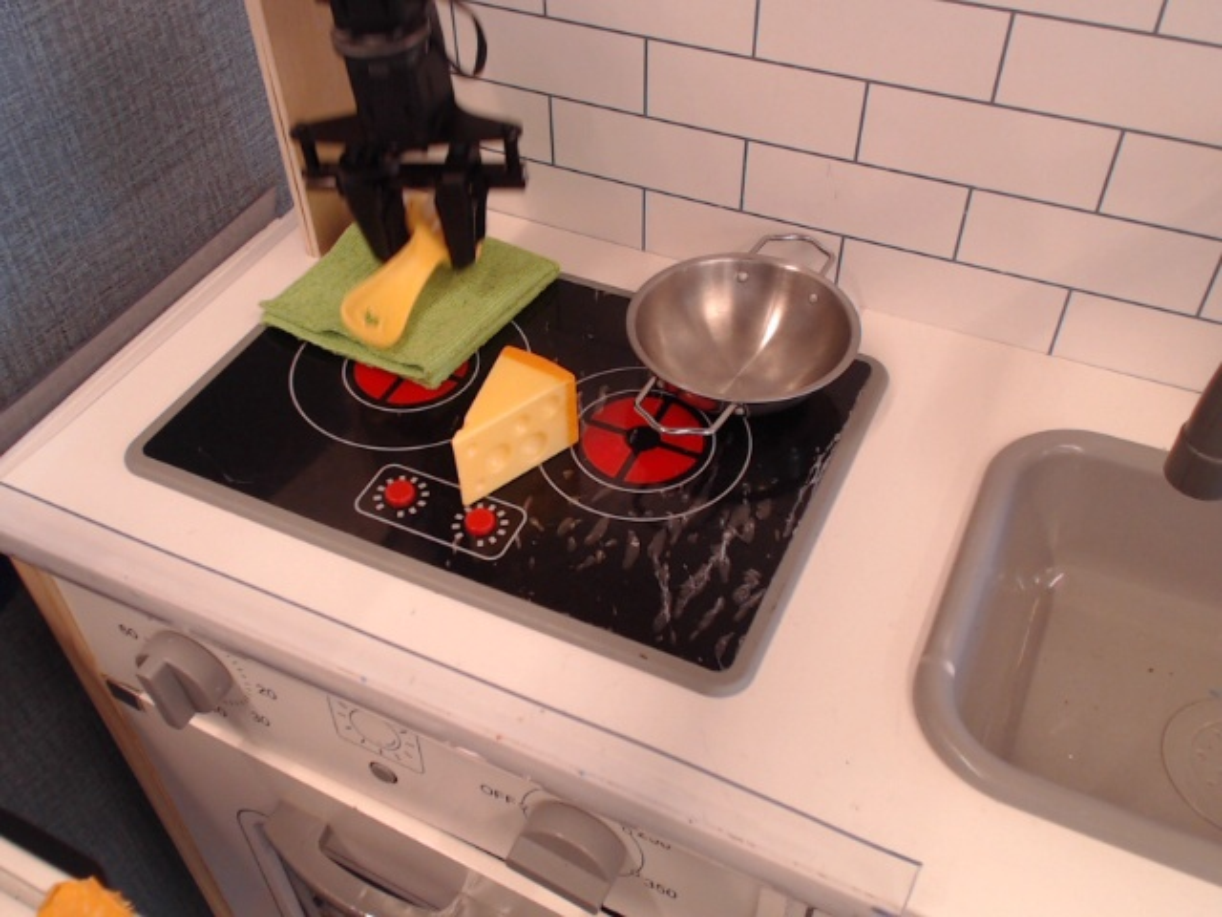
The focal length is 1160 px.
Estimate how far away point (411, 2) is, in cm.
46.2
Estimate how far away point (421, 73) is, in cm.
47.9
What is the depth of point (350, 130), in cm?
50.4
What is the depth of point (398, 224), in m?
0.55
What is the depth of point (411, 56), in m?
0.47
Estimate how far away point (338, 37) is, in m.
0.47
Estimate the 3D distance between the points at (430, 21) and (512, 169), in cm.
6.8
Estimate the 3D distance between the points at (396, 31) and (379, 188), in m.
0.08
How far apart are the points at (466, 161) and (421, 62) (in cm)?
4.5
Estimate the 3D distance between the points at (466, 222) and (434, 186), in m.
0.02
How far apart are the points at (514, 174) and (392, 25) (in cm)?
8.0
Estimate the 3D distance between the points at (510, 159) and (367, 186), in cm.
6.5
